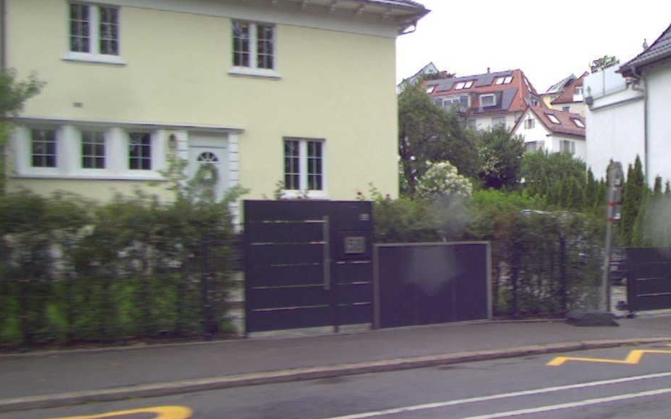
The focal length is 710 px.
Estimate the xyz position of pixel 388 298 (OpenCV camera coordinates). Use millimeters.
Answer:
(796, 1285, 10517)

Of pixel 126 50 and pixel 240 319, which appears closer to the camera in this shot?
pixel 240 319

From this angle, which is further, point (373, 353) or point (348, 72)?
point (348, 72)

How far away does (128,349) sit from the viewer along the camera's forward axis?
8.99 metres

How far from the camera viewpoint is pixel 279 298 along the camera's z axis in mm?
9903

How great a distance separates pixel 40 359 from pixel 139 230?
194 centimetres

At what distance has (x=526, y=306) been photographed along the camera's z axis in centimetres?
1206

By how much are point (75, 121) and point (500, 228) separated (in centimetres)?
1083

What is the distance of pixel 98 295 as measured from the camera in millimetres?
9300

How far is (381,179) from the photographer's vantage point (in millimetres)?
19647

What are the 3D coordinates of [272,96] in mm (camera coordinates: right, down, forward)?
(-1538, -2785, 18846)

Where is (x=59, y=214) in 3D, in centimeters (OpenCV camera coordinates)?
(-322, 7, 912)

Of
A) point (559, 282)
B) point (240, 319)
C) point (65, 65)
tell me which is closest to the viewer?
point (240, 319)

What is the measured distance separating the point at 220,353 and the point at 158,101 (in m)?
10.9

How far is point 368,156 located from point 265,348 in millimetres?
11402

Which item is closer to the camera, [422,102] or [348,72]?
[348,72]

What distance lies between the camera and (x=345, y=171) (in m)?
19.4

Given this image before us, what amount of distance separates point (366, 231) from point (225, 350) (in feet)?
9.50

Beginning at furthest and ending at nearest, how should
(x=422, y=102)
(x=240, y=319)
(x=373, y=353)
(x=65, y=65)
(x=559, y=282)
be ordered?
(x=422, y=102) > (x=65, y=65) > (x=559, y=282) > (x=240, y=319) > (x=373, y=353)

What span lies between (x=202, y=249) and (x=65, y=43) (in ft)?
32.6

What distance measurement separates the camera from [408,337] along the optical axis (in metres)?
9.39

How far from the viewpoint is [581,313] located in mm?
11077

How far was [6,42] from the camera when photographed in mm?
17183
